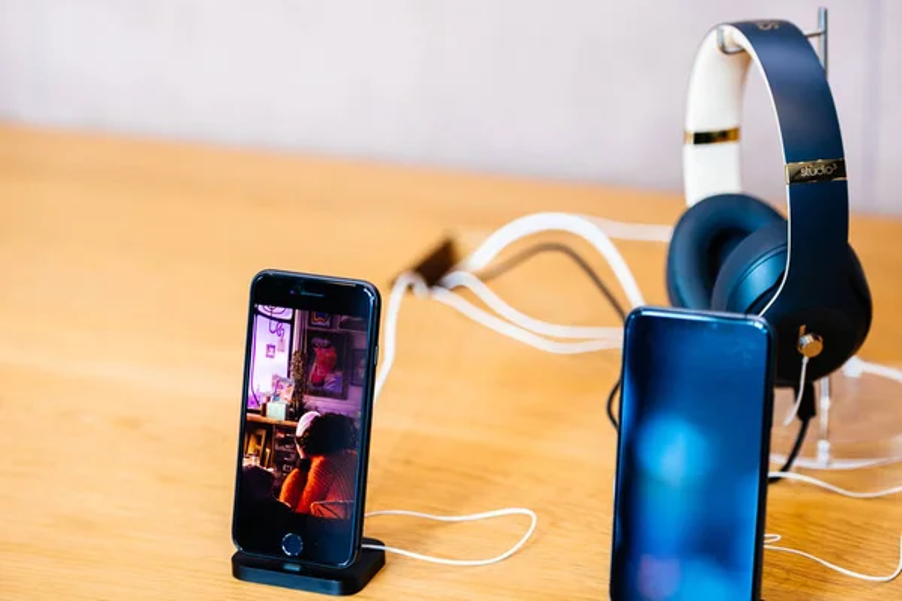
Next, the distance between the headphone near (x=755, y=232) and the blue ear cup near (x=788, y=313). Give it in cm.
Around 5.8 cm, point to point.
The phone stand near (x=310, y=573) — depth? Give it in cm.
That's 90.5 cm.
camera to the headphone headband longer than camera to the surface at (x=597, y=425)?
no
